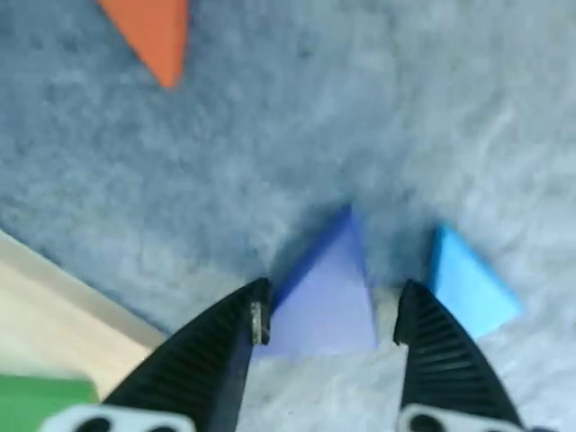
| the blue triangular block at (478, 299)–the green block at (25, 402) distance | 6.1 inches |
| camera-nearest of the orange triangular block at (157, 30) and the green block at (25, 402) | The orange triangular block |
